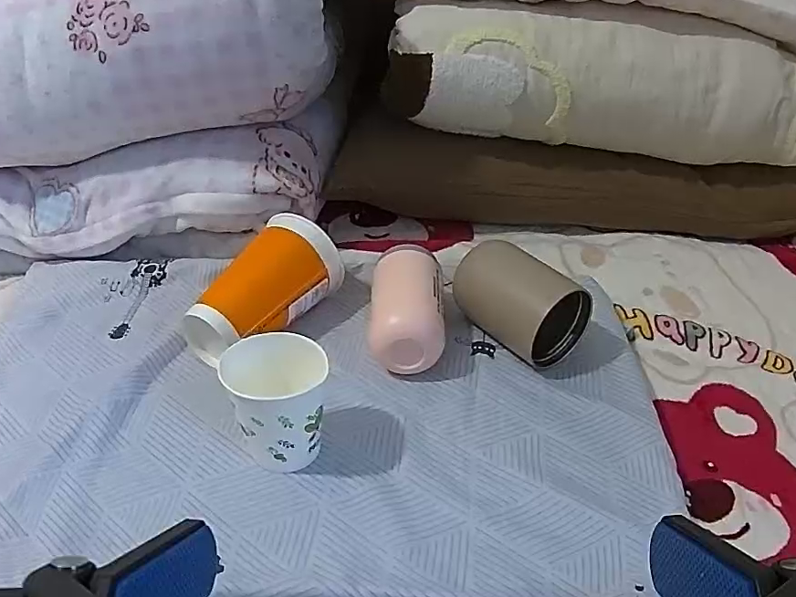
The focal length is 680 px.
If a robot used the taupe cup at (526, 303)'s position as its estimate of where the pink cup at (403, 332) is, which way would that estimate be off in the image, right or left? right
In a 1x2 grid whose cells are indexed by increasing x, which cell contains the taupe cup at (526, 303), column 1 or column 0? column 1
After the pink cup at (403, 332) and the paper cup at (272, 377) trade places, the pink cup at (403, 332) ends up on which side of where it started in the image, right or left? left
